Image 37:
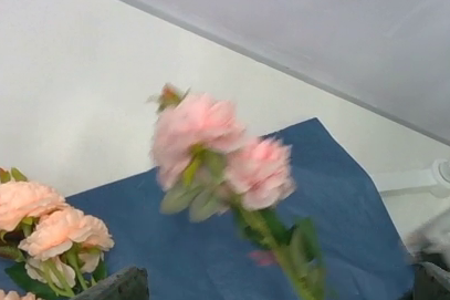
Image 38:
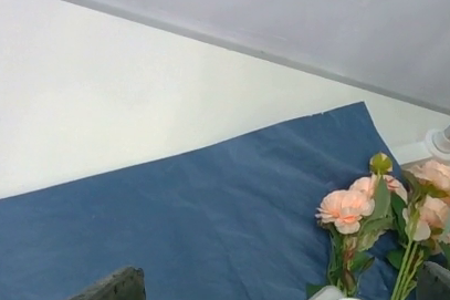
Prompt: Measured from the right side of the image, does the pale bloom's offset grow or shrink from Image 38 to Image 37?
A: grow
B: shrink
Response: A

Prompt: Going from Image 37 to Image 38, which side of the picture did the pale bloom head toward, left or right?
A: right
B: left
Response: A

